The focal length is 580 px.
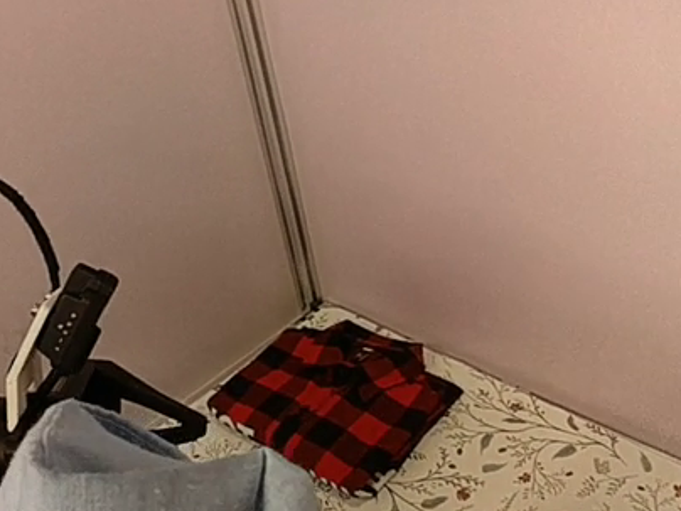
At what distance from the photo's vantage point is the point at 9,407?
26.0 cm

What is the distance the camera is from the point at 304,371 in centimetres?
75.6

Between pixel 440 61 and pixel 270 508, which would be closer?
pixel 270 508

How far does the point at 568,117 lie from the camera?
0.505 metres

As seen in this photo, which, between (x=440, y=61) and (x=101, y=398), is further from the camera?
(x=440, y=61)

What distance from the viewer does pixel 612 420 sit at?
636 millimetres

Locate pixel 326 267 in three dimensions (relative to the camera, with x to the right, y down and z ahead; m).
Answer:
(-0.023, 0.019, 0.918)

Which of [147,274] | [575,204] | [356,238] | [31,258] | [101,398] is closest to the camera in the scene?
[101,398]

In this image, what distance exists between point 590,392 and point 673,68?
395 millimetres

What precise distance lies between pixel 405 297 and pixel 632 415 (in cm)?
35.3

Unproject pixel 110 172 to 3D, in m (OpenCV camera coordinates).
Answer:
(-0.277, -0.101, 0.652)

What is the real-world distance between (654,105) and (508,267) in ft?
0.881

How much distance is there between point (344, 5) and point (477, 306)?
1.311ft

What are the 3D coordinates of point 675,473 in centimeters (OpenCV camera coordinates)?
(39.0, 24.6, 55.5)

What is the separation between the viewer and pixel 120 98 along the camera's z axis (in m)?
0.632

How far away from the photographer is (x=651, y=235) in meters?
0.500

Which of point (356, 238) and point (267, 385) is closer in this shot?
point (267, 385)

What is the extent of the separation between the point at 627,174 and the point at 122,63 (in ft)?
1.844

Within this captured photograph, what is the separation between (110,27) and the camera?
0.594m

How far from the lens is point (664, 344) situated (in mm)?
539

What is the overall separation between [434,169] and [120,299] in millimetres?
429

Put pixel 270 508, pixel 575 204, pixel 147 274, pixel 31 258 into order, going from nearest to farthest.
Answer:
1. pixel 270 508
2. pixel 575 204
3. pixel 31 258
4. pixel 147 274

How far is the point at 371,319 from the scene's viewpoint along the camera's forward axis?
89.8 cm
